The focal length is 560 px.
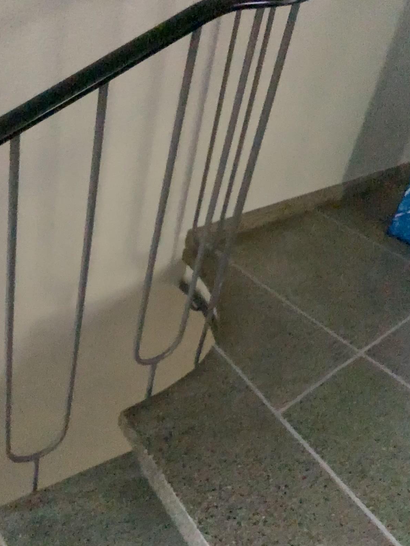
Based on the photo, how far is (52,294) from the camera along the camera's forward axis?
1679 mm

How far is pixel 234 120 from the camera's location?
4.46 ft

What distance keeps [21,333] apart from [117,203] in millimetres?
481

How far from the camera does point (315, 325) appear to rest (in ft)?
5.80

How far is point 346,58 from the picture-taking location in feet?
6.97

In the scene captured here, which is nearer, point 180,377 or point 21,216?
point 21,216

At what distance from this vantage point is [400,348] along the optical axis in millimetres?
1741

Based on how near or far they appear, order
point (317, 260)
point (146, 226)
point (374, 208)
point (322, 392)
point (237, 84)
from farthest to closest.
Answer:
1. point (374, 208)
2. point (317, 260)
3. point (146, 226)
4. point (322, 392)
5. point (237, 84)

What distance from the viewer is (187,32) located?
0.91 metres

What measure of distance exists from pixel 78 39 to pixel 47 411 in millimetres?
1240

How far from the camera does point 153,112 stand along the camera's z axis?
1563 mm

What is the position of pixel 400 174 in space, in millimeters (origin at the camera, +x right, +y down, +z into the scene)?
(1040, -520, 2975)

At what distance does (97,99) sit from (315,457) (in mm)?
935

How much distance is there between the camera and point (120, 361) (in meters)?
2.08

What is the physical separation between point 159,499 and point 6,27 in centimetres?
108

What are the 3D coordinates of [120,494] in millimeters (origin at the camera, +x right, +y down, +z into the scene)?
(-202, 529, 1328)

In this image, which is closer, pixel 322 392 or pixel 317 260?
pixel 322 392

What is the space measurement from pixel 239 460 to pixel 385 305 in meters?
0.93

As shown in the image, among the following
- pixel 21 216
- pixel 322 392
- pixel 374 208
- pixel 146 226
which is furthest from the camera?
pixel 374 208

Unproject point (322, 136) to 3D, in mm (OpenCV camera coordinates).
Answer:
(480, -558, 2278)

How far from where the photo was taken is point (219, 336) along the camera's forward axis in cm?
162

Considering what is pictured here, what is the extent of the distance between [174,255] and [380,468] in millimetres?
997

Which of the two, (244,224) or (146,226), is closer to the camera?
(146,226)
